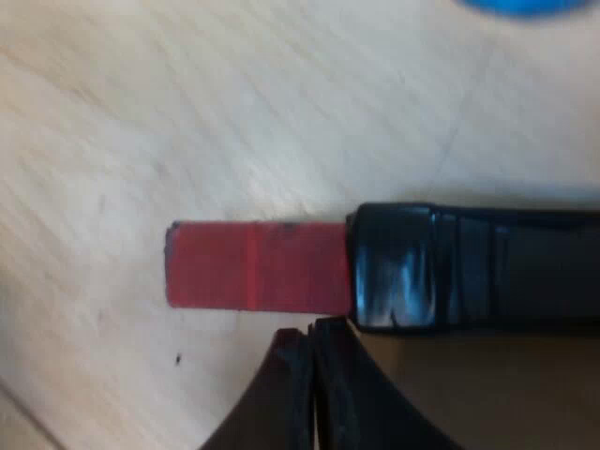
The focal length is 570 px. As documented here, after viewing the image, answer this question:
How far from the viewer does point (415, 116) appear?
0.131 meters

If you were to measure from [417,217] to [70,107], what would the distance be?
126mm

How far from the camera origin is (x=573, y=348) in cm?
12.0

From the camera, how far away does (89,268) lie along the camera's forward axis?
0.184 metres

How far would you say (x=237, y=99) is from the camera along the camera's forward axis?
0.504 feet

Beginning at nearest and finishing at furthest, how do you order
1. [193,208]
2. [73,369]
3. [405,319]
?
1. [405,319]
2. [193,208]
3. [73,369]

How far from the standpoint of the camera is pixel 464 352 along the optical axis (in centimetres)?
13.0

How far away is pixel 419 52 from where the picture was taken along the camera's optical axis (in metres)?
0.129

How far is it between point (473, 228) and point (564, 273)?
0.059 ft

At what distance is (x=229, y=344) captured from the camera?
0.160 meters

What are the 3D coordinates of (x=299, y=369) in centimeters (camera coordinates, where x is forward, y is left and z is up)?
(9.0, 0.1, -2.1)

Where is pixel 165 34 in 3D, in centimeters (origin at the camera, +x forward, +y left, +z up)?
(16.3, 4.0, 5.7)

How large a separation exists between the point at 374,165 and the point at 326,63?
0.092 ft

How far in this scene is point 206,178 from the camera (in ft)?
0.526

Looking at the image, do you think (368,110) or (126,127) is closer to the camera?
(368,110)

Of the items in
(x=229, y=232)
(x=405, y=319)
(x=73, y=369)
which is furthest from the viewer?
(x=73, y=369)

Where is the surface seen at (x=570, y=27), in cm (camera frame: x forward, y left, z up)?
(11.5, -5.2, 4.1)

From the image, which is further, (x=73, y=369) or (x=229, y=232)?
(x=73, y=369)

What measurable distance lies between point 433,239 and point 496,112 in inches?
1.36

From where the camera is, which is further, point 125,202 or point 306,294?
point 125,202

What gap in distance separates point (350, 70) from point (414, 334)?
0.065m

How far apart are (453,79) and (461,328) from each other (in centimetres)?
5.5

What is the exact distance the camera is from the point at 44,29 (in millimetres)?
186
